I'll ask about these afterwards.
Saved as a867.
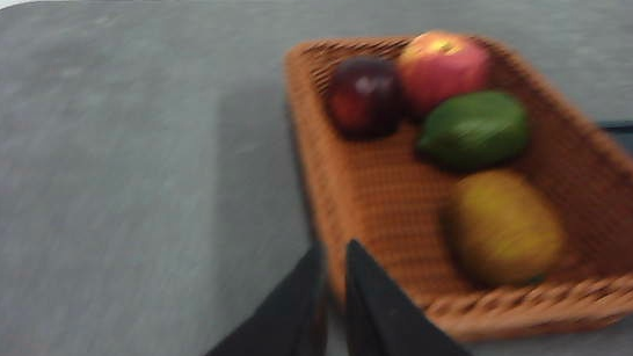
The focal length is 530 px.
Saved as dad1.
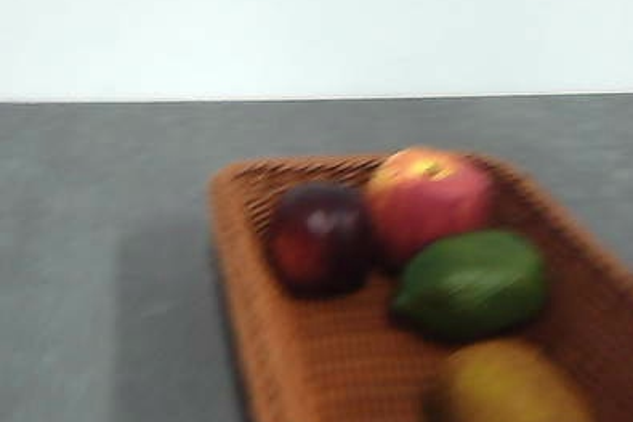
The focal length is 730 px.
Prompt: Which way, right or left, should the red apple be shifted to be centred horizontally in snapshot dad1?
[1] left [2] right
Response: [1]

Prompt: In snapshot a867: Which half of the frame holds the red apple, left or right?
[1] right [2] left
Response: [1]

